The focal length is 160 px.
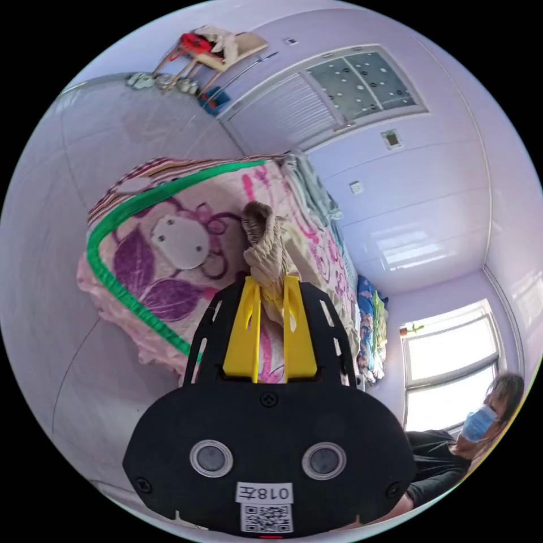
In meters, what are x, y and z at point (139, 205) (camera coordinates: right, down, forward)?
(-0.189, -0.101, 0.164)

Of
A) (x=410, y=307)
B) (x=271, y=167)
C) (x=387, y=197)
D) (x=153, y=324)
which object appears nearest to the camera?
(x=153, y=324)

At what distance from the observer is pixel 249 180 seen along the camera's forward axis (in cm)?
38.5

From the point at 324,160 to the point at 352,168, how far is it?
36.6 centimetres

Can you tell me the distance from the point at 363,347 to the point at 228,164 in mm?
2002

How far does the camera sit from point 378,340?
1737mm

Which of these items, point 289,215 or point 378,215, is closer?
point 289,215

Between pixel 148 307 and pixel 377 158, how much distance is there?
7.867 ft

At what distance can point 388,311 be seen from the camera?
246.1 cm

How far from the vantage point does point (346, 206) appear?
1944 mm

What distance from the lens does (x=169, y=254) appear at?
7.80 inches

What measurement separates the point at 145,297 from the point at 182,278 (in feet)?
0.200

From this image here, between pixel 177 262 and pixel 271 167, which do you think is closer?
pixel 177 262

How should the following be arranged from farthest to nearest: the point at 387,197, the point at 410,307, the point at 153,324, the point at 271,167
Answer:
1. the point at 410,307
2. the point at 387,197
3. the point at 271,167
4. the point at 153,324

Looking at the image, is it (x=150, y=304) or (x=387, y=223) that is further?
(x=387, y=223)

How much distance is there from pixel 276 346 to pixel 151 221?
0.350 m

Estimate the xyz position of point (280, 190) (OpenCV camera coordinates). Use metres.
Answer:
(0.031, -0.341, 0.582)

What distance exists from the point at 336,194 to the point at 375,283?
1.773m

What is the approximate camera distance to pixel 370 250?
2238mm

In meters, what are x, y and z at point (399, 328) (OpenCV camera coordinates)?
(2.205, 0.905, 2.159)

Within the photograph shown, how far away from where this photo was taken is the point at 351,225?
6.894 ft

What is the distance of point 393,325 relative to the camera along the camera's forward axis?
2.246 m

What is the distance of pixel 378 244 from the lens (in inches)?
83.46
